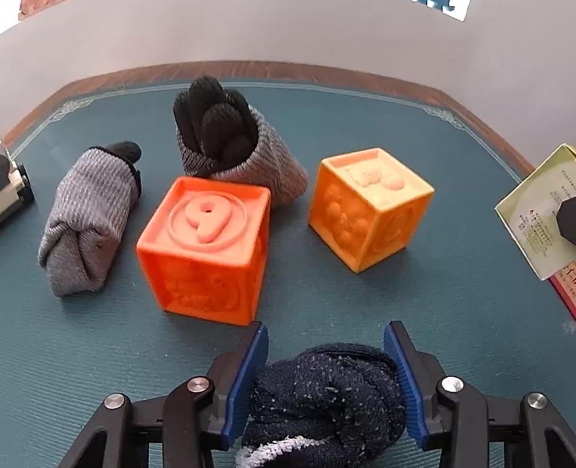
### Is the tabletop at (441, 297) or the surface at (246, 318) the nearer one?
The surface at (246, 318).

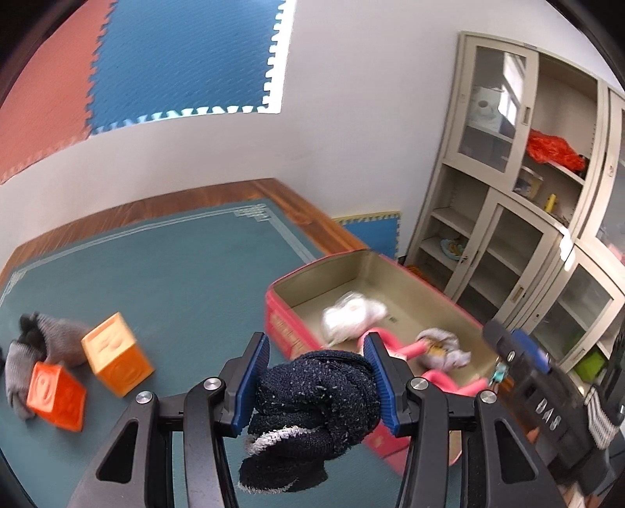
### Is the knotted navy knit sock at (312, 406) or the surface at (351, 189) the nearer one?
The knotted navy knit sock at (312, 406).

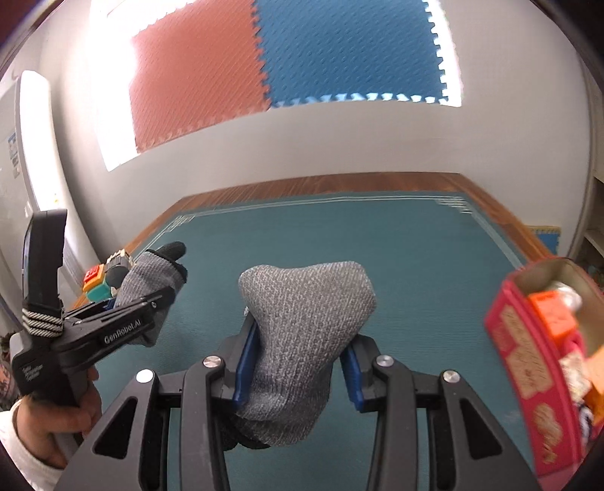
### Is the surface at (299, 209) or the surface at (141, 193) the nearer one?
The surface at (299, 209).

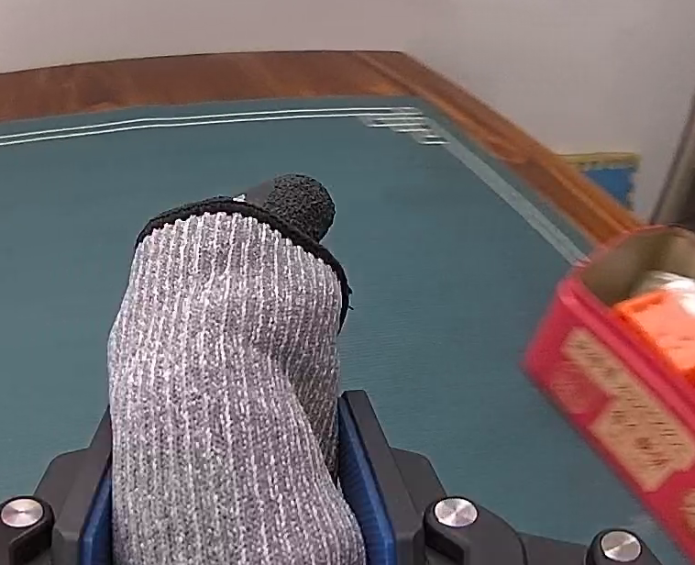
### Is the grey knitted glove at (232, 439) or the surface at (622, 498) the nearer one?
The grey knitted glove at (232, 439).

